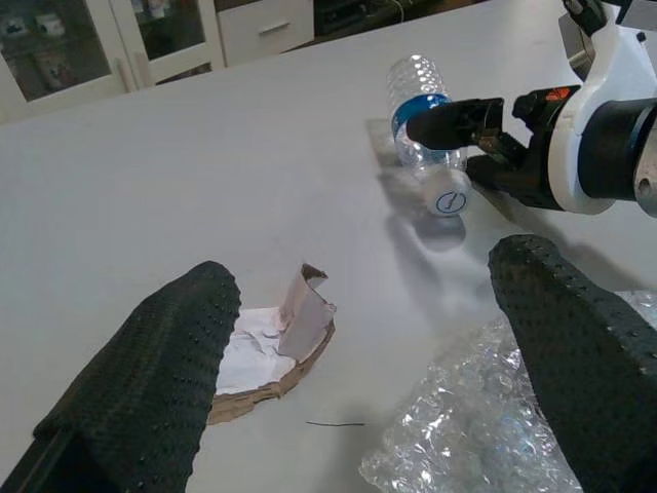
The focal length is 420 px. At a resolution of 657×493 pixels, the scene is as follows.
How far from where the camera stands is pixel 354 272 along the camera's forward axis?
0.828 feet

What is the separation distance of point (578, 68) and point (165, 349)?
0.26 m

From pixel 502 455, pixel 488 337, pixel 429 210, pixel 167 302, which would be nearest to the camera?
pixel 167 302

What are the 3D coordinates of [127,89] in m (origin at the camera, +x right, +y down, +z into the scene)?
(-0.542, -0.412, 1.096)

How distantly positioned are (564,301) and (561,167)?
153 mm

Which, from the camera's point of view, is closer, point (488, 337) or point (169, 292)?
point (169, 292)

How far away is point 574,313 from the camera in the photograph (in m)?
0.07

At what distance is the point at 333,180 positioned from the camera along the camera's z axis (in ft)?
1.08

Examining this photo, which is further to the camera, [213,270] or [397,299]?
[397,299]

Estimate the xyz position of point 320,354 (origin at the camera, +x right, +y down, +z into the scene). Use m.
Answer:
(-0.006, 0.051, 0.194)

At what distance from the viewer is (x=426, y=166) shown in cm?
30.3

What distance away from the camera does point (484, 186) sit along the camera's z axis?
31.1cm

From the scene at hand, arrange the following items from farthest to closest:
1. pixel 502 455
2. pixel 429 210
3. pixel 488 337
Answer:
pixel 429 210
pixel 488 337
pixel 502 455

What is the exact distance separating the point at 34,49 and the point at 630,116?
3.851ft

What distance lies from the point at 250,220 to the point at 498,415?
20.5cm

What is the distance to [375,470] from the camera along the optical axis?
13.2 cm

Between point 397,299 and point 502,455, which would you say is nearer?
point 502,455

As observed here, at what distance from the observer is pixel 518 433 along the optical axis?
0.13m

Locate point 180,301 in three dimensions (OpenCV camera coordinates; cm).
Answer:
(-2.8, 1.0, 7.7)

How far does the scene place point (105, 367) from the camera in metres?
0.06

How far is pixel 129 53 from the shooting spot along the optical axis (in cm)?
107.1

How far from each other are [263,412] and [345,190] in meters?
0.18

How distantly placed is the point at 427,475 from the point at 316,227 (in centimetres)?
18.3
